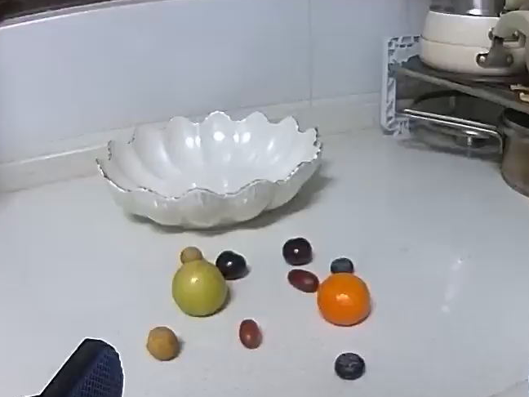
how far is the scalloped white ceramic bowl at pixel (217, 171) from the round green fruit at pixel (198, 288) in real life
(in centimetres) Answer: 31.3 cm
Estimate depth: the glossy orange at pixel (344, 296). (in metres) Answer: 0.403 m
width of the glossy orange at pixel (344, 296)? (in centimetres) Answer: 4.4 cm
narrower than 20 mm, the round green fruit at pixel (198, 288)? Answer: nope
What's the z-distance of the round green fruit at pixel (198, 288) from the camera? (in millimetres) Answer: 410 mm
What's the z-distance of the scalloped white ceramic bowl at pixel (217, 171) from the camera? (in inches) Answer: 27.5 in
